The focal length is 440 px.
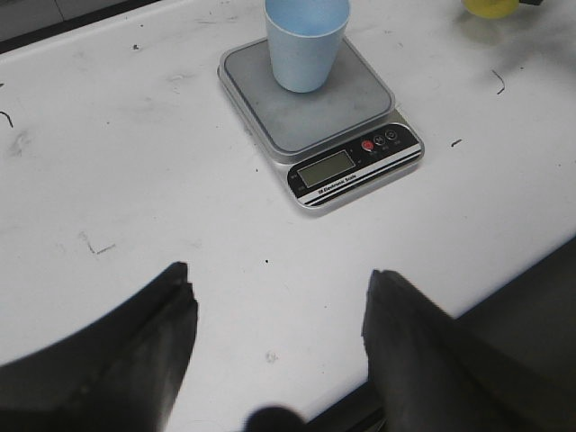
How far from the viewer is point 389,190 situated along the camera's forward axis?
1.435ft

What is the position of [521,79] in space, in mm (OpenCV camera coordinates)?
(271, -135, 518)

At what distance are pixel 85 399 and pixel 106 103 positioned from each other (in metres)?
0.459

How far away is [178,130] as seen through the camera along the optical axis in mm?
460

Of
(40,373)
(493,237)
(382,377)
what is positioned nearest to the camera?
(40,373)

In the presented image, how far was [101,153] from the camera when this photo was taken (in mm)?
443

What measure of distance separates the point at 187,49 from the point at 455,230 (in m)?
0.356

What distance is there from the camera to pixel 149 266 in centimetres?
38.9

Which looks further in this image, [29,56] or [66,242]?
[29,56]

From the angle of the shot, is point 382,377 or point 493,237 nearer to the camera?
point 382,377

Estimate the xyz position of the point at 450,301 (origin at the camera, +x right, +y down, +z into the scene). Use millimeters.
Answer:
(141, 91, 386)

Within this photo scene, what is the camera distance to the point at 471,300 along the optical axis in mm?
388

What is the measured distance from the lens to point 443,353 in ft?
0.265

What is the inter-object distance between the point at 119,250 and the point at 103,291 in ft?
0.122

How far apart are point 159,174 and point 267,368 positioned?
0.210m

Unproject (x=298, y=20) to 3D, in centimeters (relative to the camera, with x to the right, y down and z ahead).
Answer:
(0.9, -16.6, 41.9)

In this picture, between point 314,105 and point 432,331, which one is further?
point 314,105

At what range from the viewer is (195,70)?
0.502 m

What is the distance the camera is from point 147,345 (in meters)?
0.085

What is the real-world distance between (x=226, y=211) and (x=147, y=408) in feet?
1.097

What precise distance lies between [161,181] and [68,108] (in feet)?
0.452

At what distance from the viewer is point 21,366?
0.068 m

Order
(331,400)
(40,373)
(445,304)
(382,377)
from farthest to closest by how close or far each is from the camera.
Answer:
(445,304)
(331,400)
(382,377)
(40,373)
